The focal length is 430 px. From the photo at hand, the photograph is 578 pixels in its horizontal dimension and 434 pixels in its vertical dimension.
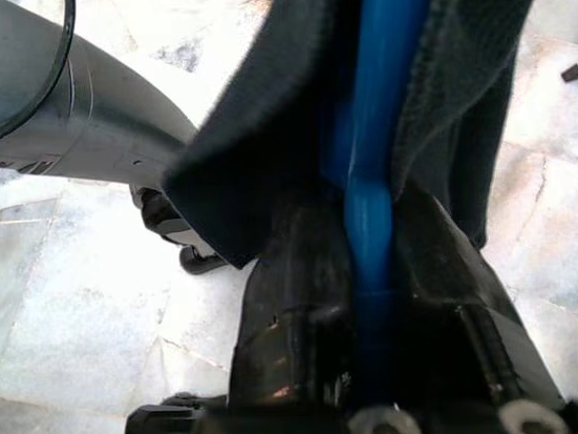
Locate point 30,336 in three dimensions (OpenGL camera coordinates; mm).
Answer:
(-470, -218, -793)

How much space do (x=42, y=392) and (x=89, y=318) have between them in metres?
0.143

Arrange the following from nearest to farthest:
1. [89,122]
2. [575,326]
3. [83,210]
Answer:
[89,122] → [575,326] → [83,210]

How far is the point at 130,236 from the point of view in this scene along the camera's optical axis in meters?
0.822

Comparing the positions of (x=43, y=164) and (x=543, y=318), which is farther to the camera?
(x=543, y=318)

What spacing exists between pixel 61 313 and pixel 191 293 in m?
0.248

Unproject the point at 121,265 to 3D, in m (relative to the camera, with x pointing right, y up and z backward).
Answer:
(-0.313, -0.090, -0.808)

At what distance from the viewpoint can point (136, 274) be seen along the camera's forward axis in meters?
0.799

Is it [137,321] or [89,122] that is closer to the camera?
[89,122]

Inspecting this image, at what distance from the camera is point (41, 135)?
26.2 centimetres

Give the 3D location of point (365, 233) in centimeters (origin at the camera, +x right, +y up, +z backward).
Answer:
(1.1, -0.2, -6.3)

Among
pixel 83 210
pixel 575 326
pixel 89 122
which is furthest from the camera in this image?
pixel 83 210

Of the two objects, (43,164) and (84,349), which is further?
(84,349)

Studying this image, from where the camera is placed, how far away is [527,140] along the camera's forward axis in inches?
31.63

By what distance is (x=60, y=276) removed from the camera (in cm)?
82.1

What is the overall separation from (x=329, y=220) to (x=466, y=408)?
1.37 inches

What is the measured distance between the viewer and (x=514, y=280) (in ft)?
2.380

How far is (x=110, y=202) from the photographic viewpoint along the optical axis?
33.47 inches

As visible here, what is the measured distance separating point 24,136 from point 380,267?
26.2 centimetres

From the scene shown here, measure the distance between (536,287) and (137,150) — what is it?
692 millimetres

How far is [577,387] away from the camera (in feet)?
2.188

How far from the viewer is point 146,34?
0.957 m

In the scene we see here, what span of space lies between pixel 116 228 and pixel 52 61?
61.7cm
